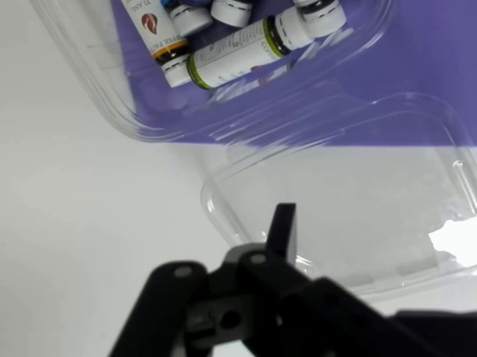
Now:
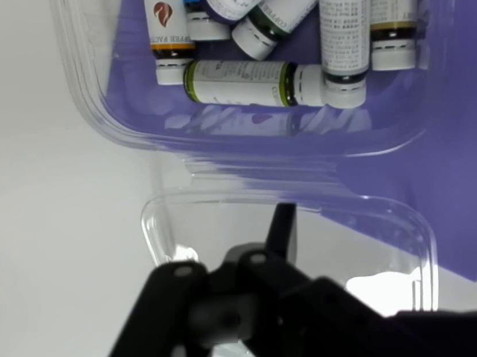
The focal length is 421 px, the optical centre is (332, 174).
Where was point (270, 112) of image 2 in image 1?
[271, 70]
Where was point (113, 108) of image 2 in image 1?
[147, 125]
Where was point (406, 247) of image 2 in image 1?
[438, 138]
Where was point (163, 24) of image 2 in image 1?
[154, 32]
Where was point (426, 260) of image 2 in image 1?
[460, 145]
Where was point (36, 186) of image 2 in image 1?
[115, 219]
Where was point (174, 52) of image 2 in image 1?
[172, 53]
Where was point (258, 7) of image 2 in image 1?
out of view
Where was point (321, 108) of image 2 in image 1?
[311, 44]
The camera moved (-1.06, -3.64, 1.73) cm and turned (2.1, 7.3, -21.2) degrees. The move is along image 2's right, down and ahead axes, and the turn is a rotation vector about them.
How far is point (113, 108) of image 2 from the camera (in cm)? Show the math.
In image 1: (147, 125)
Lens distortion: small
With the camera's turn undone = (147, 125) rotated by (-2.1, -7.3, 21.2) degrees = (112, 60)
Disparity in y = 60 - 108 = -48 px
Pixels from centre = 60 - 174 = -114 px
Depth = (focal length * move down - pixels from centre * move ahead) / disparity = (421 * (-3.64) - (-114) * 1.73) / (-48) = (-1532.44 - (-197.22)) / (-48) = -1335.22 / (-48) = 27.8 cm
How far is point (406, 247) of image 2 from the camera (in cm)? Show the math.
In image 1: (438, 138)
Lens distortion: small
With the camera's turn undone = (438, 138) rotated by (-2.1, -7.3, 21.2) degrees = (386, 184)
Disparity in y = 184 - 247 = -63 px
Pixels from centre = 184 - 174 = 10 px
Depth = (focal length * move down - pixels from centre * move ahead) / disparity = (421 * (-3.64) - 10 * 1.73) / (-63) = (-1532.44 - 17.3) / (-63) = -1549.74 / (-63) = 24.6 cm
